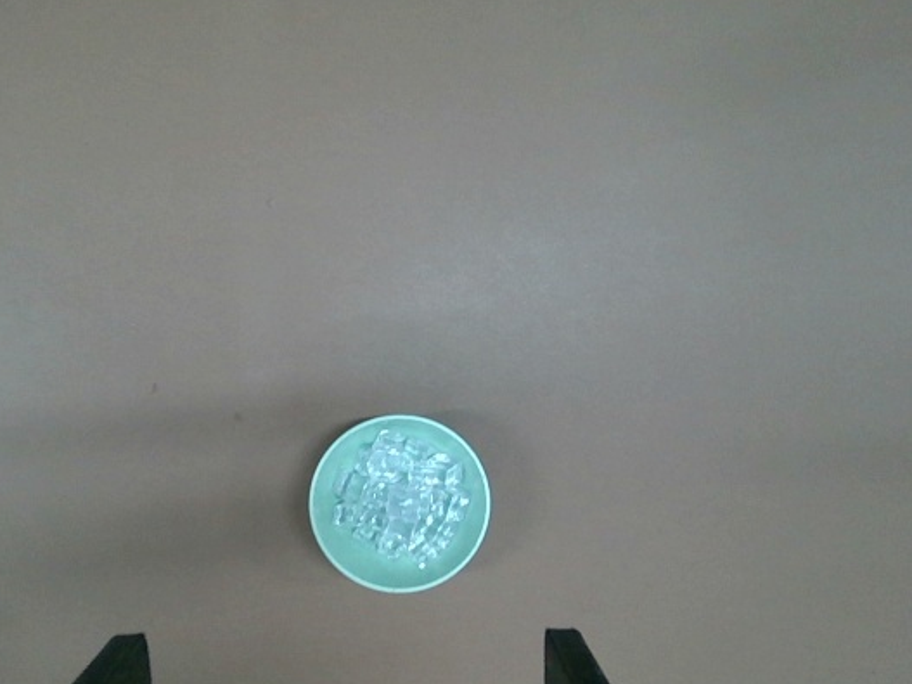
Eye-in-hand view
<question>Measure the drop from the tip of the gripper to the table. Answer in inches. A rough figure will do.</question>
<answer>Roughly 15 inches</answer>
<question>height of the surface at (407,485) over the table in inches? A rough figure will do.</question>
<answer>Roughly 1 inch</answer>
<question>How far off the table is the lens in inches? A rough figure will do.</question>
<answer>Roughly 21 inches</answer>
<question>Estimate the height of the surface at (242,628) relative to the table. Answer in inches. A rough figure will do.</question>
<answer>Roughly 0 inches</answer>
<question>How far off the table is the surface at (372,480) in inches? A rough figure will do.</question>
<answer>Roughly 1 inch</answer>
